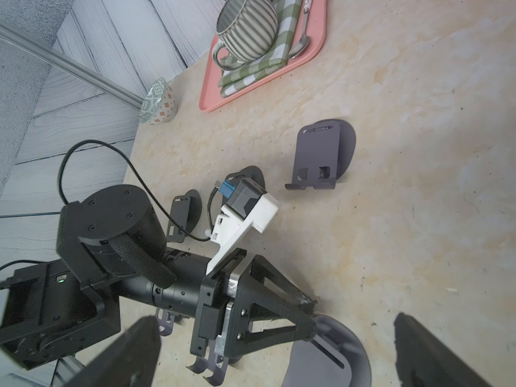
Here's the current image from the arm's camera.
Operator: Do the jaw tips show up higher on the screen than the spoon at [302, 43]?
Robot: No.
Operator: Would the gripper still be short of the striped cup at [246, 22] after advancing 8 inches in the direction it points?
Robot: Yes
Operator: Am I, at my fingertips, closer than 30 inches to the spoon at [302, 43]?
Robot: Yes
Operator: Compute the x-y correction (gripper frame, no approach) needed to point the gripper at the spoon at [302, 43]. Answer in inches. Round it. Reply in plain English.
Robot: The in-plane displacement from the gripper axis to the spoon at [302, 43] amounts to 1 inch right and 4 inches up.
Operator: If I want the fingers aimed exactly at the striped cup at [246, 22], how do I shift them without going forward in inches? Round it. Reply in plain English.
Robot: Pointing the fingers straight at the striped cup at [246, 22] calls for a shift of 2 inches left and 5 inches up.
